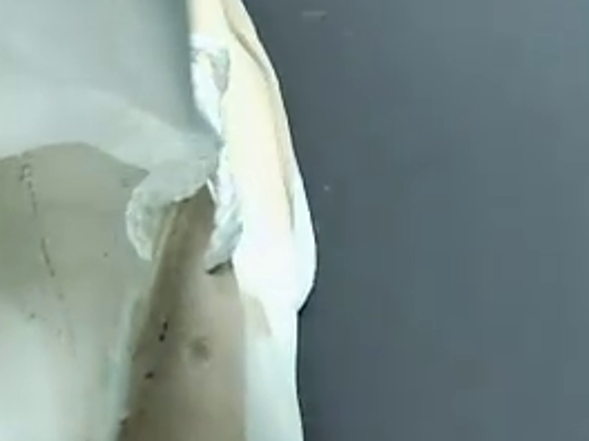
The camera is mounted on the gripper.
**Question:** Need the camera-distance difference: the spot at pixel column 474, row 192 minus the spot at pixel column 27, row 375.
**Answer:** 1.7 inches

**Question:** Does the spot at pixel column 465, row 194 sit beyond the 3 inches mark from the camera? Answer yes or no.
**Answer:** Yes

**Question:** What is the depth value of the spot at pixel column 561, row 125?
**Answer:** 7.7 inches

